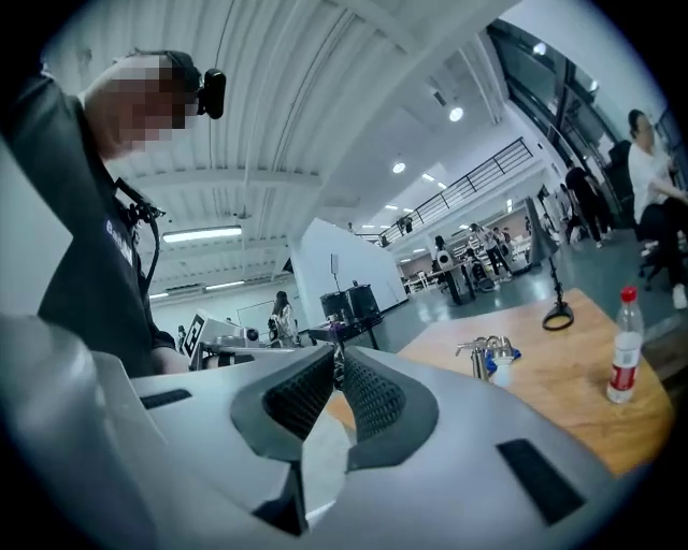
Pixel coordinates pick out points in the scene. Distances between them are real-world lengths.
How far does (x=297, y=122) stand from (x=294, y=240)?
235.8cm

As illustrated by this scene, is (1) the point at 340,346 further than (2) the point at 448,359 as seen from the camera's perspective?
Yes

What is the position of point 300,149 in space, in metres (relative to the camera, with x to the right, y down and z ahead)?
(-0.491, -1.426, 1.604)

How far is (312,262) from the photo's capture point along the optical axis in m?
3.490

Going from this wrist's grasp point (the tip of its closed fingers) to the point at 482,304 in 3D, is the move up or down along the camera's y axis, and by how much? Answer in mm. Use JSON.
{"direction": "down", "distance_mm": 486}

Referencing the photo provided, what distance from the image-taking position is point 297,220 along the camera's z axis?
290.9cm

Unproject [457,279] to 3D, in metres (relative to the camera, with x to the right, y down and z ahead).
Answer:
(2.289, 0.156, 2.855)

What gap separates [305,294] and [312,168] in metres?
2.328

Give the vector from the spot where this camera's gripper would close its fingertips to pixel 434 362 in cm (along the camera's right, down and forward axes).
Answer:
(42.1, 35.5, 51.3)

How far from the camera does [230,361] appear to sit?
0.479 ft

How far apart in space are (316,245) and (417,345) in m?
3.132

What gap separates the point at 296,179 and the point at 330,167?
470 mm

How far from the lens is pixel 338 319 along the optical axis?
2.430 m

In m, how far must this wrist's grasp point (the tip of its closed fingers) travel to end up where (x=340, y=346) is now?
1.749

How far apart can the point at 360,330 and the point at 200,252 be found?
3310mm

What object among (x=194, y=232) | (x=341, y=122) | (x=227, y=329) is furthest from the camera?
(x=194, y=232)

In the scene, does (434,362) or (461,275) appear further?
(461,275)

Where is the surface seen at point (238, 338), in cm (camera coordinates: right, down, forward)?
(-13.3, 8.6, 17.8)

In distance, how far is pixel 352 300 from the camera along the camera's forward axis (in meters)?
3.658

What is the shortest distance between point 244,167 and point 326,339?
231.4cm

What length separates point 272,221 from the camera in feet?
9.302

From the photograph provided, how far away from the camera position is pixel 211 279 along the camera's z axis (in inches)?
144.28

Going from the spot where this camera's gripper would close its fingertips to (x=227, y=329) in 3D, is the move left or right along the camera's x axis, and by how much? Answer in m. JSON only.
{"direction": "left", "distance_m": 0.148}

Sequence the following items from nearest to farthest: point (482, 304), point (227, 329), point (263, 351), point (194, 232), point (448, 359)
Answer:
point (263, 351)
point (227, 329)
point (448, 359)
point (194, 232)
point (482, 304)

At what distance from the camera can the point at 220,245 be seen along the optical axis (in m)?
2.853

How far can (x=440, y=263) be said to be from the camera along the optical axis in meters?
2.986

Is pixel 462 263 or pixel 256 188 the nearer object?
pixel 256 188
